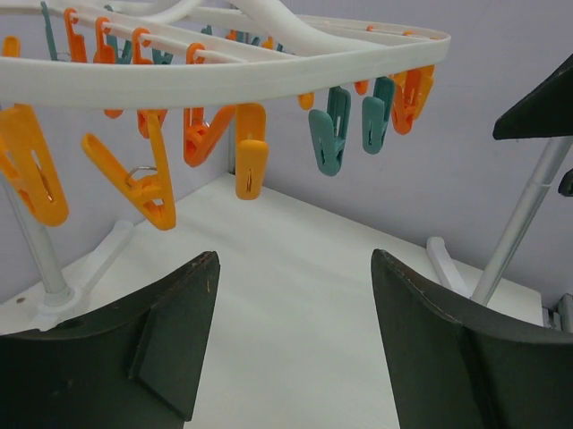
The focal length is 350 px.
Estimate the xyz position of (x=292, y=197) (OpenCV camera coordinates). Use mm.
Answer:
(3, -44, 848)

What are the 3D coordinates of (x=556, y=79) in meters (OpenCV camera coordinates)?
(0.160, -0.082, 0.209)

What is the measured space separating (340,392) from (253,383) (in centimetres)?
10.9

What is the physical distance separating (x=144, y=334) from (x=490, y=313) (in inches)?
3.21

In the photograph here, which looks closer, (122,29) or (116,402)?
(116,402)

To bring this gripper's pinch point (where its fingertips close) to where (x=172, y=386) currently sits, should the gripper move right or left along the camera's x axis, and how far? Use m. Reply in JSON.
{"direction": "left", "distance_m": 0.034}

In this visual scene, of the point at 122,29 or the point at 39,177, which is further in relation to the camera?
the point at 122,29

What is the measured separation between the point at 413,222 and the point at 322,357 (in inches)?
14.50

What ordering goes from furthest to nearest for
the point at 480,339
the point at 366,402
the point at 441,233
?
the point at 441,233
the point at 366,402
the point at 480,339

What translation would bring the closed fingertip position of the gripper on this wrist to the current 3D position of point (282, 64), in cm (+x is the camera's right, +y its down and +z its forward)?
(-0.5, -8.5, 0.2)

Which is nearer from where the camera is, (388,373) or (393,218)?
(388,373)

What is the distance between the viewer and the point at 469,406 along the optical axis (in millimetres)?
67

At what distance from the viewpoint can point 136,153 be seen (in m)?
0.614

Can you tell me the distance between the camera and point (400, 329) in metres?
0.109

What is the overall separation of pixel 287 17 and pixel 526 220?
37.5 centimetres

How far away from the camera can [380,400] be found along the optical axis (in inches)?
16.99

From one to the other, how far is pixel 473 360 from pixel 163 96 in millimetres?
128

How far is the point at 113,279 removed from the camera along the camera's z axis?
54.9cm

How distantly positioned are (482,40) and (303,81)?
499mm

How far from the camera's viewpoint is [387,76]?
0.231 meters

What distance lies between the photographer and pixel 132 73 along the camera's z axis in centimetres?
12.5

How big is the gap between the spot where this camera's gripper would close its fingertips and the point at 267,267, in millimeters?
465

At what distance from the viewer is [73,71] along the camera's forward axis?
0.119 m

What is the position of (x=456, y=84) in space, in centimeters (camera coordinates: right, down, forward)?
(27.0, -21.4, 56.6)

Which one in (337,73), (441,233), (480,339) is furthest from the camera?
(441,233)

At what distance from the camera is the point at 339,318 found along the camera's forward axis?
1.746ft

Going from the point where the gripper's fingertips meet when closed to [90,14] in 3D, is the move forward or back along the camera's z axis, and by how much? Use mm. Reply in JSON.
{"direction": "forward", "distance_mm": 133}
